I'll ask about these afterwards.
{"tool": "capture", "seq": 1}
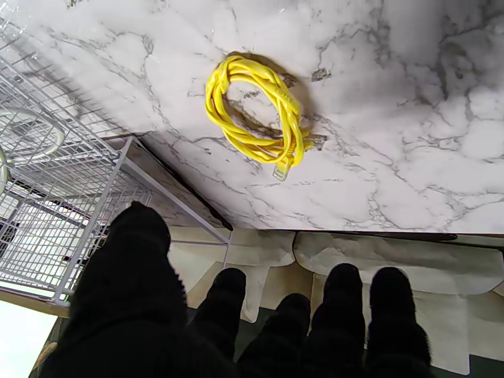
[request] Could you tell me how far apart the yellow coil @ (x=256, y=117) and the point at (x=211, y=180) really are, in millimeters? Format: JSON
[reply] {"result_mm": 141}
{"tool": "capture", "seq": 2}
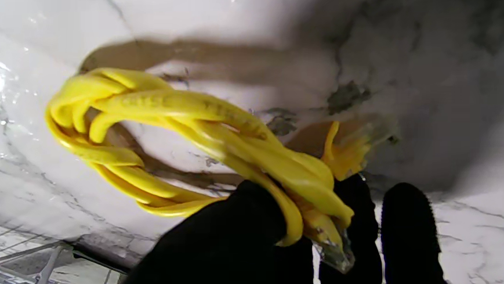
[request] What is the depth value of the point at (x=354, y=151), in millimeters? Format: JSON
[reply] {"result_mm": 109}
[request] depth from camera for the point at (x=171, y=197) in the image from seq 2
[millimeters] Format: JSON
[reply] {"result_mm": 133}
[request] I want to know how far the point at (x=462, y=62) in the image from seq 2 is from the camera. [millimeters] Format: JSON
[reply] {"result_mm": 84}
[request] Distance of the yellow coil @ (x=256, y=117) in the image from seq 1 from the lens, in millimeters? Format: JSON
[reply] {"result_mm": 250}
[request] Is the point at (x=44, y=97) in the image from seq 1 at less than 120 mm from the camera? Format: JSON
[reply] {"result": false}
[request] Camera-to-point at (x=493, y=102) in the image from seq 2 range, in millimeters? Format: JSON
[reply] {"result_mm": 92}
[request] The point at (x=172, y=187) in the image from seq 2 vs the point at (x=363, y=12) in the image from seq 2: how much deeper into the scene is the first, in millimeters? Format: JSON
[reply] {"result_mm": 55}
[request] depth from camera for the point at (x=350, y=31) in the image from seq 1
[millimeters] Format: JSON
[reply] {"result_mm": 169}
